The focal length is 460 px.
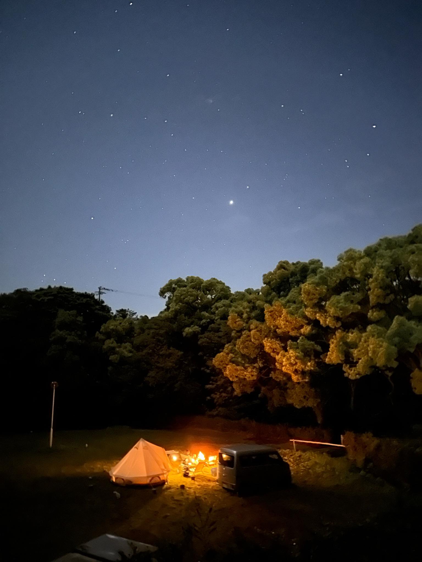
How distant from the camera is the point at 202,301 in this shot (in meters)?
26.5

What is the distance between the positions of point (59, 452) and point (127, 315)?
1582cm

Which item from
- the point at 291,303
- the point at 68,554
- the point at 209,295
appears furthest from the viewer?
the point at 209,295

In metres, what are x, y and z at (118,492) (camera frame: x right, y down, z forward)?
(-2.36, 5.42, 11.66)

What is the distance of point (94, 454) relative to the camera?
17406 millimetres

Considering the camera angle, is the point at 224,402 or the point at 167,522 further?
the point at 224,402

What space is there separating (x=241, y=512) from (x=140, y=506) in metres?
2.41

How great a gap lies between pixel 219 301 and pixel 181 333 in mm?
2871

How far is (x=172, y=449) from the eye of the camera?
18.2m

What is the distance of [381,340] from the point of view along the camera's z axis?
13.5m

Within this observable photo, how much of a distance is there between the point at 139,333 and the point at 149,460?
14.7 metres

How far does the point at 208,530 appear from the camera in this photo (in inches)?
280

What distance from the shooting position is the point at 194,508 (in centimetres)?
1018

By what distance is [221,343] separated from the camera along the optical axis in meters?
24.1

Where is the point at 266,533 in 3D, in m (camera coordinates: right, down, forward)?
(1.02, 4.67, 8.44)

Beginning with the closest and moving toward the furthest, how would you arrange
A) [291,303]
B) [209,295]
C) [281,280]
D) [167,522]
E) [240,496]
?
[167,522] → [240,496] → [291,303] → [281,280] → [209,295]

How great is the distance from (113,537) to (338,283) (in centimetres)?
1125

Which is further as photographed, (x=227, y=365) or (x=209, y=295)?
(x=209, y=295)

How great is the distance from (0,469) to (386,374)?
43.4ft

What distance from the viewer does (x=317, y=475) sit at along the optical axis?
13.5 meters

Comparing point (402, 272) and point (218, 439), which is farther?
point (218, 439)

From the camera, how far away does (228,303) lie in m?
25.7

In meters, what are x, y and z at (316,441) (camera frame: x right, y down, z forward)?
(4.40, 6.68, 19.00)
